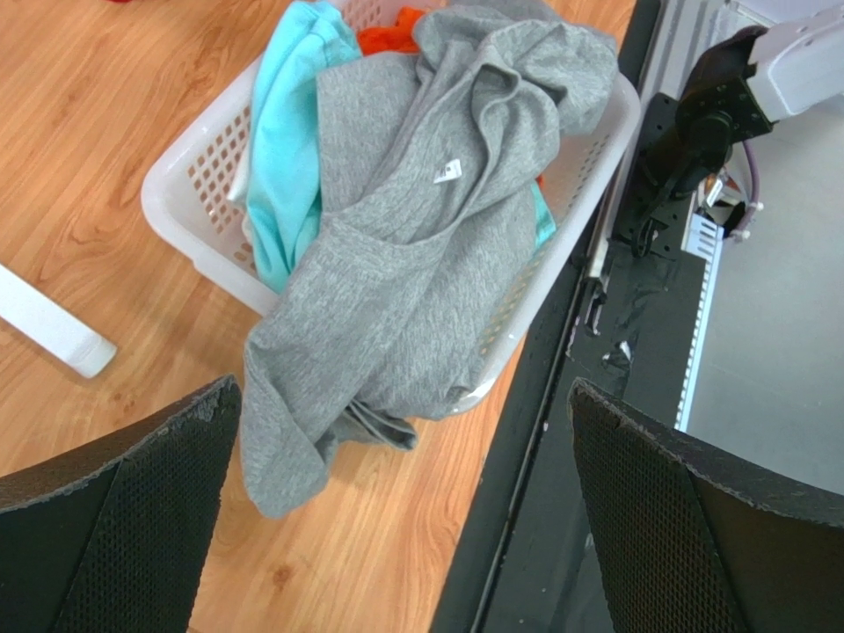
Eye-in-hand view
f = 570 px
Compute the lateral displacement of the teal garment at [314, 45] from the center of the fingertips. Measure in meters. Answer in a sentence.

The lateral shift required before the jaws line up with the teal garment at [314, 45] is 0.067 m left.

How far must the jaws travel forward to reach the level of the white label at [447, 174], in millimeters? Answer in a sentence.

Along the gripper's pointing direction, the white label at [447, 174] lies ahead of the fingertips by 220 mm.

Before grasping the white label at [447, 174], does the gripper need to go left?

nope

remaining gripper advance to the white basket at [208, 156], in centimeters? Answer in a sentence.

To be level with the white basket at [208, 156], the gripper must still advance 26.3 cm.

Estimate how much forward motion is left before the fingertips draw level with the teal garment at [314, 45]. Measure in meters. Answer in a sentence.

The axial distance from the jaws to the teal garment at [314, 45] is 0.326 m.

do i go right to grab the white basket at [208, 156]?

nope

